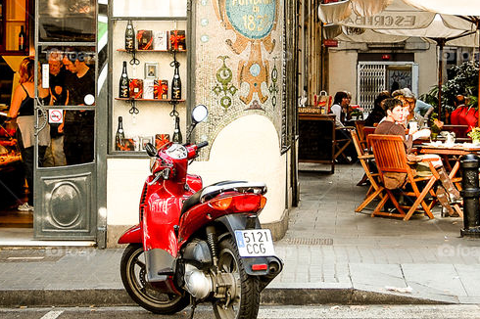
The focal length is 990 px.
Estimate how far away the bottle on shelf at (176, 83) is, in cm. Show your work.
Edges: (176, 59), (176, 101)
Real span: about 42.3 cm
Apparent span = 101 - 59 = 42 px
Depth = focal length * real span / apparent span = 990 * 42.3 / 42 = 997.1 cm
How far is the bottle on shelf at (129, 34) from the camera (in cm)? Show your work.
Edges: (130, 20), (130, 52)
Real span: about 32.4 cm
Apparent span = 52 - 20 = 32 px
Depth = focal length * real span / apparent span = 990 * 32.4 / 32 = 1002.4 cm
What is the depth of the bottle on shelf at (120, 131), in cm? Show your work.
Edges: (120, 116), (120, 150)
Real span: about 34.8 cm
Apparent span = 150 - 116 = 34 px
Depth = focal length * real span / apparent span = 990 * 34.8 / 34 = 1013.3 cm
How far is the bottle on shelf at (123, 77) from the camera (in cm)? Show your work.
Edges: (124, 60), (124, 98)
Real span: about 37.9 cm
Apparent span = 98 - 60 = 38 px
Depth = focal length * real span / apparent span = 990 * 37.9 / 38 = 987.4 cm
